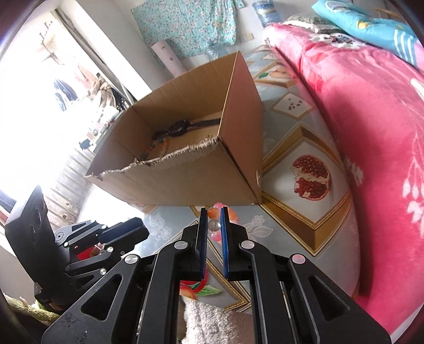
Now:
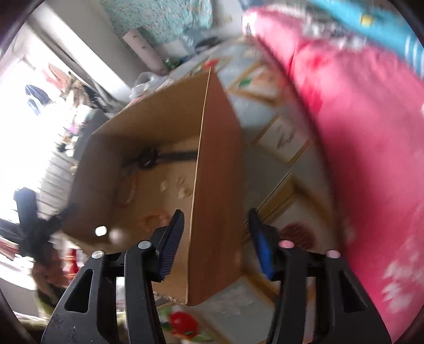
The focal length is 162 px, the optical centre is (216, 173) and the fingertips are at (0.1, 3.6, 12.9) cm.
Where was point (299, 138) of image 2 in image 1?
[306, 105]
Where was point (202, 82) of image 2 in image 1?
[230, 61]
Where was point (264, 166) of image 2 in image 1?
[279, 121]
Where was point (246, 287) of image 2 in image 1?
[266, 217]
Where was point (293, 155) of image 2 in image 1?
[301, 113]
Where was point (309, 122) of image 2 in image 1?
[314, 99]
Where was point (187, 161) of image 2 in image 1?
[214, 125]
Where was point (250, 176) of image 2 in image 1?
[267, 128]
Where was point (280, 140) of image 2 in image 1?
[291, 105]
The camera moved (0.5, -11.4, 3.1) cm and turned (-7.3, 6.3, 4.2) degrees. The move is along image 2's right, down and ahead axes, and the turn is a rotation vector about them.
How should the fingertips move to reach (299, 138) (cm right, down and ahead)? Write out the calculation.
Same point in image 1: (306, 105)
Lens distortion: too large to triangulate
Depth by eye ≈ 20.7 cm
Right of the camera ≈ 12.0 cm
Down from the camera ≈ -5.0 cm
Offset = (right, down, depth) − fingertips = (12.0, -5.0, 20.7) − (0.1, 3.6, 12.9) = (11.9, -8.6, 7.8) cm
Would closing now pinch that exact spot? no
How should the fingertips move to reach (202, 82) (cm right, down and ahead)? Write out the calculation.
Same point in image 1: (230, 61)
Lens distortion: too large to triangulate
Depth by eye ≈ 17.2 cm
Right of the camera ≈ -1.7 cm
Down from the camera ≈ -10.8 cm
Offset = (right, down, depth) − fingertips = (-1.7, -10.8, 17.2) − (0.1, 3.6, 12.9) = (-1.8, -14.4, 4.3) cm
Would closing now pinch that exact spot? no
